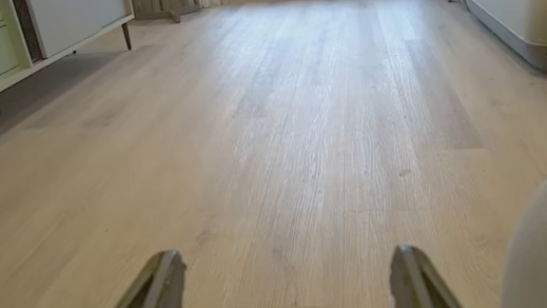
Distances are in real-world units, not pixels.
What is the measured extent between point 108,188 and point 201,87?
86.1 centimetres

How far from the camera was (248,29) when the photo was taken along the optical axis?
314.5 centimetres

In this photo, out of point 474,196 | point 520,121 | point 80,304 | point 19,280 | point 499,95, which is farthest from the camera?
point 499,95

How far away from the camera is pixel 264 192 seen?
1.264 meters

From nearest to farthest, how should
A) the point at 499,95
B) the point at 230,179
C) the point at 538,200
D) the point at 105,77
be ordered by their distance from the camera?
the point at 538,200 → the point at 230,179 → the point at 499,95 → the point at 105,77

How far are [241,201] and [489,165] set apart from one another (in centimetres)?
60.7

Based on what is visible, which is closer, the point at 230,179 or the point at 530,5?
the point at 230,179

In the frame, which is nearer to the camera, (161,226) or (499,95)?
(161,226)

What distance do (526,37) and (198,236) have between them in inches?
54.81

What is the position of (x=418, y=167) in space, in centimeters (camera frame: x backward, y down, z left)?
(-129.6, 3.6, -36.2)

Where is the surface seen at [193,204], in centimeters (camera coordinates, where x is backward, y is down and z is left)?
(-124.0, 12.2, 18.9)

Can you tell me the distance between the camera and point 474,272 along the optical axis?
0.905 metres

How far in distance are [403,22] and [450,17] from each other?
0.251 m

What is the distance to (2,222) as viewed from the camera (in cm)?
126.3

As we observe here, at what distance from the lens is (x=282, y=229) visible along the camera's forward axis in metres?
1.099

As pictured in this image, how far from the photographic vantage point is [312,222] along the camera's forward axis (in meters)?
1.112

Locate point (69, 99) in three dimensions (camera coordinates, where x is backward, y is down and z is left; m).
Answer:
(-2.160, -0.216, 0.833)

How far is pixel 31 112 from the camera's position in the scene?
207.6cm

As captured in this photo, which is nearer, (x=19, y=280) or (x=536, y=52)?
(x=19, y=280)

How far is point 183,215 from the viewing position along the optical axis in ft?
3.922

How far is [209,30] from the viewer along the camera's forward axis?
326.5 cm

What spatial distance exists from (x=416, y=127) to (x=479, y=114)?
207mm

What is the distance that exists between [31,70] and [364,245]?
148.1 cm
